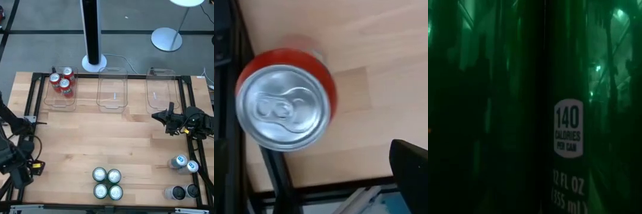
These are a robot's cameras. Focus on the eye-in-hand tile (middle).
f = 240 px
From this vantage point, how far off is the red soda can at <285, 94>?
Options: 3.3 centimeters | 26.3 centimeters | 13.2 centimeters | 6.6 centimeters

13.2 centimeters

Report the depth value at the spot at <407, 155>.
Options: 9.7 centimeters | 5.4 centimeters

9.7 centimeters

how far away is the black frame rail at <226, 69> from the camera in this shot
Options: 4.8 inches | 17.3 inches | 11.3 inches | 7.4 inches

7.4 inches

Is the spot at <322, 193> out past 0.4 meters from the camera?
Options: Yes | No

No

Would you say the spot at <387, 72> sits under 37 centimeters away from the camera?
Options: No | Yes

Yes

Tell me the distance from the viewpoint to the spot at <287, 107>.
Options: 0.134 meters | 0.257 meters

0.134 meters

